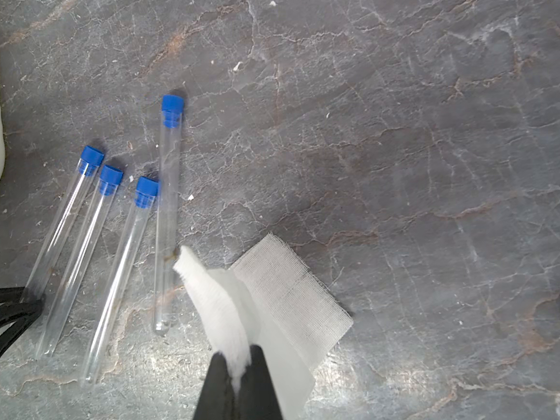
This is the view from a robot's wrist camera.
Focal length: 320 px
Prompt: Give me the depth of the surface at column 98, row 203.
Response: 9.6 in

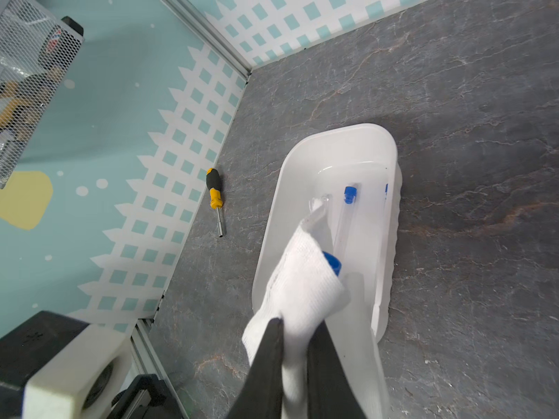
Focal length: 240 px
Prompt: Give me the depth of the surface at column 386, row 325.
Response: 9.6 in

